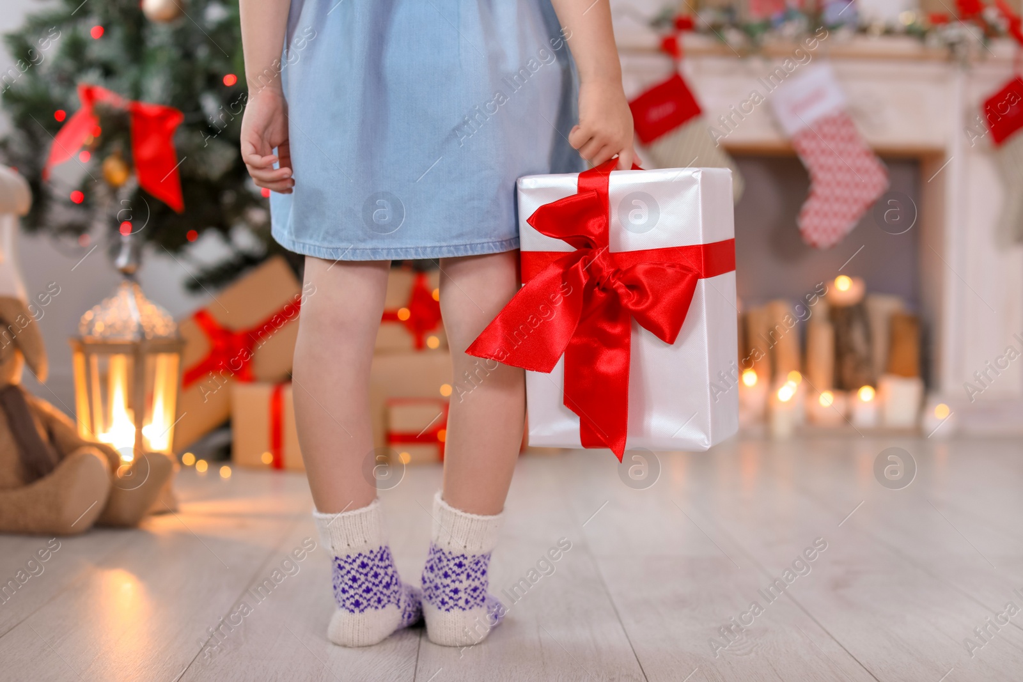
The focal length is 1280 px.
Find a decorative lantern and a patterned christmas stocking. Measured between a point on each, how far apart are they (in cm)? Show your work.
Decorative lantern: pixel (128, 368), depth ≈ 192.2 cm
Patterned christmas stocking: pixel (828, 155), depth ≈ 276.5 cm
Gap across the image ≈ 134.1 cm
Depth gap = 276.5 - 192.2 = 84.3 cm
Straight-line distance = √(gap across the image² + depth gap²) = √(134.1² + 84.3²) = 158.4 cm
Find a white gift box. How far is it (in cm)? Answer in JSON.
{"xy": [659, 368], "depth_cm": 132.3}
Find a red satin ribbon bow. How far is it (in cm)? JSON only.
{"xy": [596, 306], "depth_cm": 133.1}
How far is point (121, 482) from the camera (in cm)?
181.0
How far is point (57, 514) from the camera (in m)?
1.731
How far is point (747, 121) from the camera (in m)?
2.801
